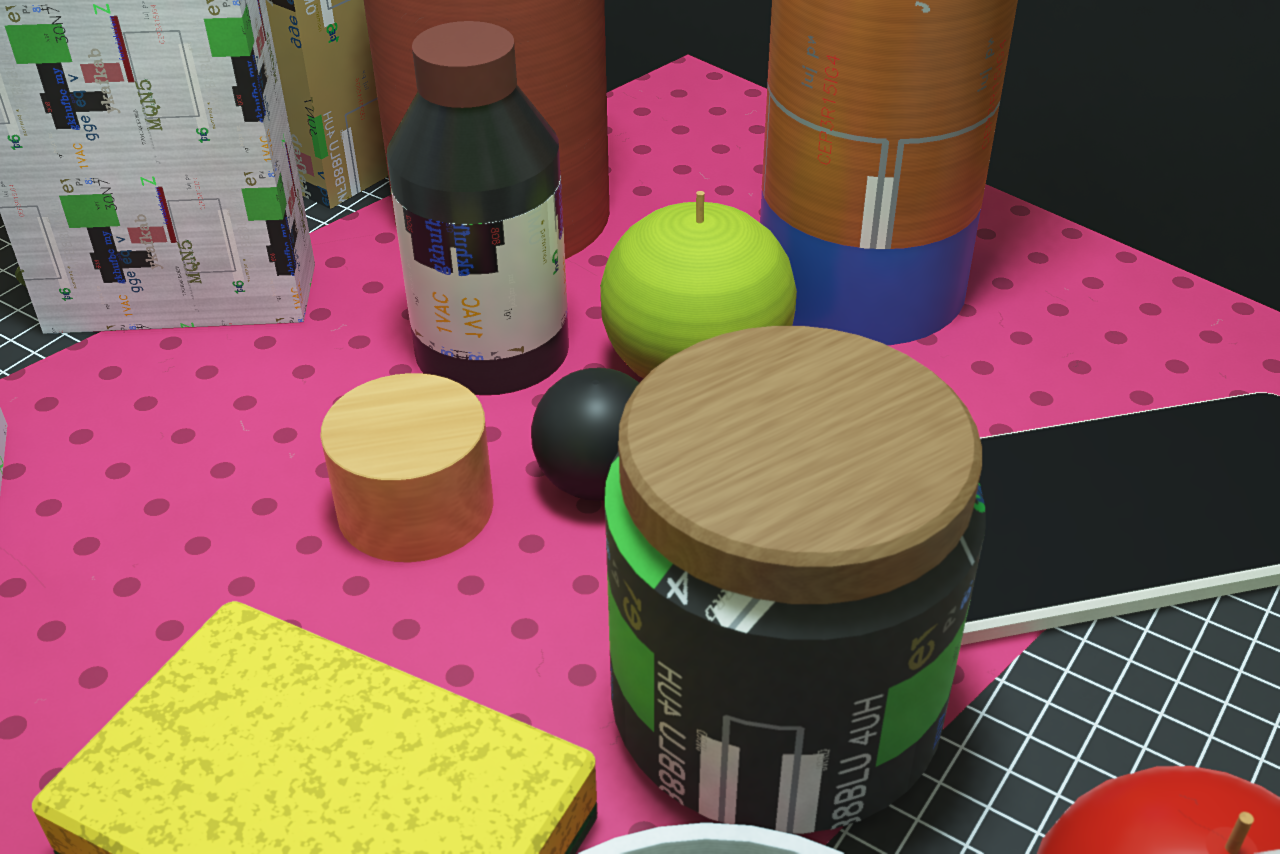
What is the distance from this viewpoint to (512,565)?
0.410m

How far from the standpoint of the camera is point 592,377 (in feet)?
1.351

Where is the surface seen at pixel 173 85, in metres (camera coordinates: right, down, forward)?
(-0.145, -0.106, 0.437)

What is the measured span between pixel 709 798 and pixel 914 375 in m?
0.110

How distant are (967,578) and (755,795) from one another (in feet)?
0.235

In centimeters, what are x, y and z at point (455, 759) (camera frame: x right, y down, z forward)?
(-4.3, 7.7, 32.9)

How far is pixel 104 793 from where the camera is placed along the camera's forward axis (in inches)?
12.68

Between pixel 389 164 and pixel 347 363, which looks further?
pixel 347 363

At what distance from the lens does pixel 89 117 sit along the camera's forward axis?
0.443 metres

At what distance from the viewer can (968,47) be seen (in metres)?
0.420

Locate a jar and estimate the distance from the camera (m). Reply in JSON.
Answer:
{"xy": [789, 573], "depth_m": 0.281}

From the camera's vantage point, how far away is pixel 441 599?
15.74 inches

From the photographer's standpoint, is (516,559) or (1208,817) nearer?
(1208,817)

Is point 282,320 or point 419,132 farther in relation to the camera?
point 282,320

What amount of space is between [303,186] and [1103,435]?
31.8cm

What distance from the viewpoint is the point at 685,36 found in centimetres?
86.0

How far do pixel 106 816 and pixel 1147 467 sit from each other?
0.304m

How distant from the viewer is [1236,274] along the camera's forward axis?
740 millimetres

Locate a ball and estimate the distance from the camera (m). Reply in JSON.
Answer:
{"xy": [581, 429], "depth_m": 0.403}
